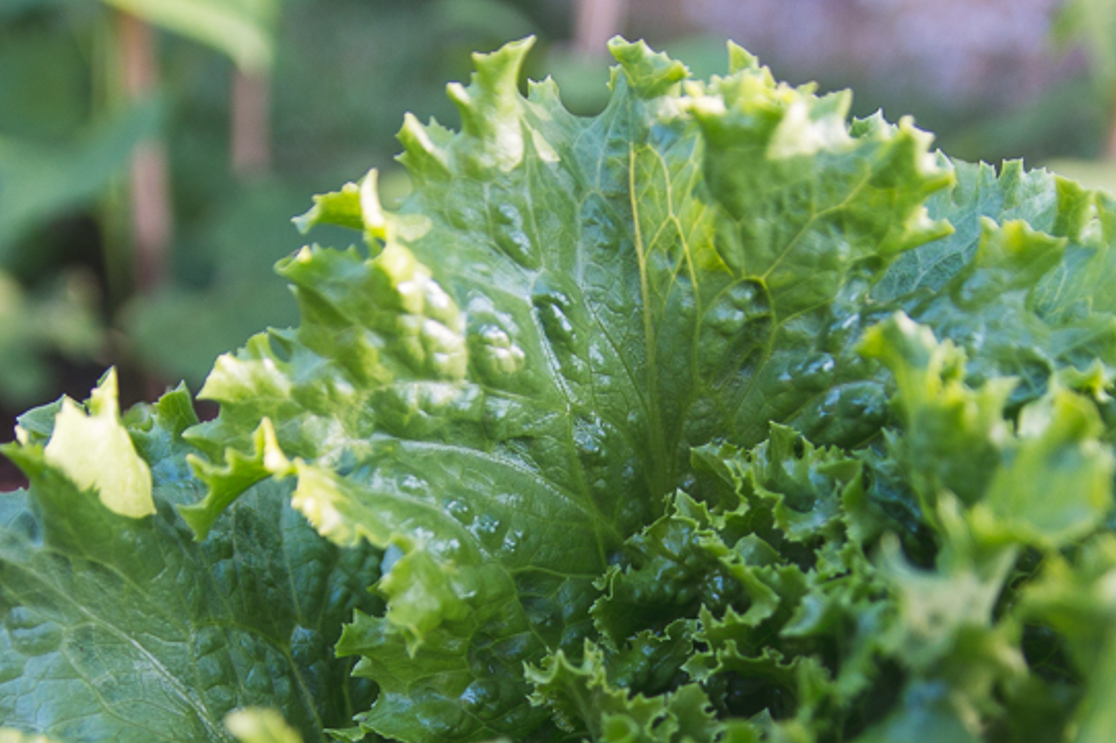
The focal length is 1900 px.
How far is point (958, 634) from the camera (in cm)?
28.0
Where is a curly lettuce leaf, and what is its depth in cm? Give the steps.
Location: (560, 353)
Opposite edges: (343, 644), (844, 100)
Size in pixels = √((844 - 343)² + (644 - 100)²) = 740 px
Actual size ≈ 13.4 cm
Depth = focal length · actual size / size in pixels = 1900 · 13.4 / 740 = 34.4 cm
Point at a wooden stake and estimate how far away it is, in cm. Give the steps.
Location: (145, 159)
Opposite edges: (135, 15), (155, 287)
Size in pixels = √((155 - 135)² + (287 - 15)²) = 273 px
Actual size ≈ 12.5 cm
Depth = focal length · actual size / size in pixels = 1900 · 12.5 / 273 = 87.0 cm
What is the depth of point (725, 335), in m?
0.352
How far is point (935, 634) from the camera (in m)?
0.279
